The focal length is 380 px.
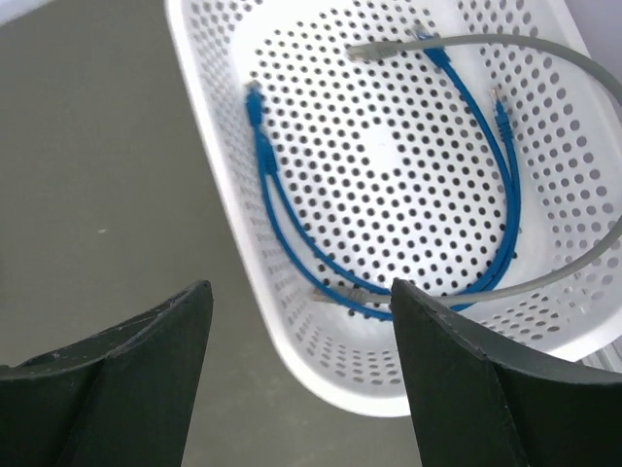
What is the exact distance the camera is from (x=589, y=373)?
0.07 metres

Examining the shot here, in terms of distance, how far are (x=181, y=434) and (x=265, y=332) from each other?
0.663ft

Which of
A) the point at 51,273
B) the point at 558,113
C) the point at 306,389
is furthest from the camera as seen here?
the point at 51,273

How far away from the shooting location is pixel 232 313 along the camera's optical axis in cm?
31.5

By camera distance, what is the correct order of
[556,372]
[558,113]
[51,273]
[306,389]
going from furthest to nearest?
1. [51,273]
2. [306,389]
3. [558,113]
4. [556,372]

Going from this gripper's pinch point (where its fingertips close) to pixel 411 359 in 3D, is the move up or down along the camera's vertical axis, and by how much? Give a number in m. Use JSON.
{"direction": "down", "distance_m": 0.019}

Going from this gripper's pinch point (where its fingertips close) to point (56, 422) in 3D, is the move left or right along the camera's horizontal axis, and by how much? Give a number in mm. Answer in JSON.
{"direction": "left", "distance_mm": 34}

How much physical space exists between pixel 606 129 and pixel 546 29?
0.08m

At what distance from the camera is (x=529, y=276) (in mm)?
302

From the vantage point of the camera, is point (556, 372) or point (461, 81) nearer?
point (556, 372)

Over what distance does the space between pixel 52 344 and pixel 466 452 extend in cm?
35.3

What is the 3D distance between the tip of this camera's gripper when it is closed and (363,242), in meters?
0.17

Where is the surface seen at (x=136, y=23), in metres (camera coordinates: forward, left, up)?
(0.347, 0.161, 0.196)

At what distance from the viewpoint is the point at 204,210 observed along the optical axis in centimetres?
32.6

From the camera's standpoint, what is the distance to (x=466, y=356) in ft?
0.27

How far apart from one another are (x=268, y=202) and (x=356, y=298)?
0.326ft

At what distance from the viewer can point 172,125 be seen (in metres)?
0.34

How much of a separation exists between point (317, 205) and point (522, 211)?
0.17 metres

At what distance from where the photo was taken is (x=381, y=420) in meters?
0.30

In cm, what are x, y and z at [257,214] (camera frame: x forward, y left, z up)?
(26.8, 3.8, 1.6)

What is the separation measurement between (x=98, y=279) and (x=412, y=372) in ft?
0.97

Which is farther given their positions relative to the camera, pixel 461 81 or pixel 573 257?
pixel 461 81

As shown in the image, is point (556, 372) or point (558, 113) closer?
point (556, 372)

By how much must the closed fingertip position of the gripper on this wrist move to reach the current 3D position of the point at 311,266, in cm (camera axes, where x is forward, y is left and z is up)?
(16.5, -0.4, -0.4)

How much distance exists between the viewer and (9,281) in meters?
0.33

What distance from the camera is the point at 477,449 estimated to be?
0.07 metres

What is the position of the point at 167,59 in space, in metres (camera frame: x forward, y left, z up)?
(0.342, 0.130, 0.160)
